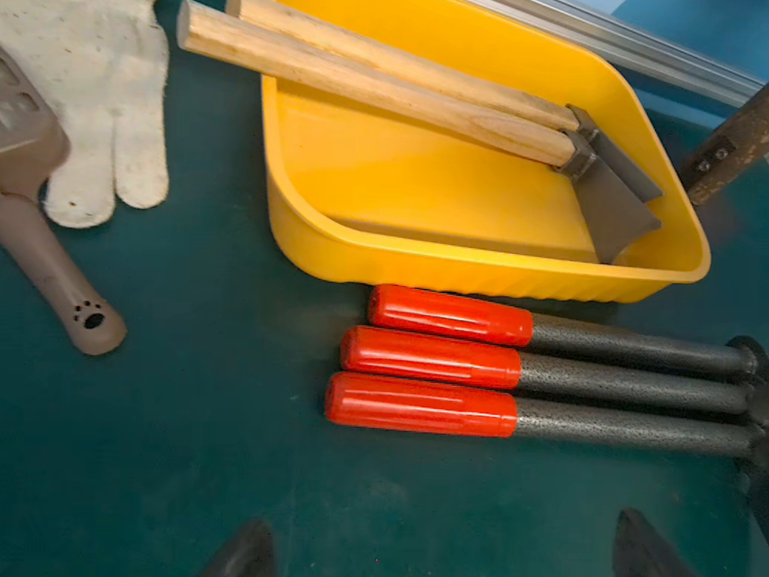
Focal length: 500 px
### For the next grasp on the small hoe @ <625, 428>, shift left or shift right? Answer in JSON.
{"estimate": "right"}

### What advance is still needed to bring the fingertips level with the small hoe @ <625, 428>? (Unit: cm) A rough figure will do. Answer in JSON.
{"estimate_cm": 18}

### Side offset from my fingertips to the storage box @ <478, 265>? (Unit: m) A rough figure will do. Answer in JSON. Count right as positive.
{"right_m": 0.02}

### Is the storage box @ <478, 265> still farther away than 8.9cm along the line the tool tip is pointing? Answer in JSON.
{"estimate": true}

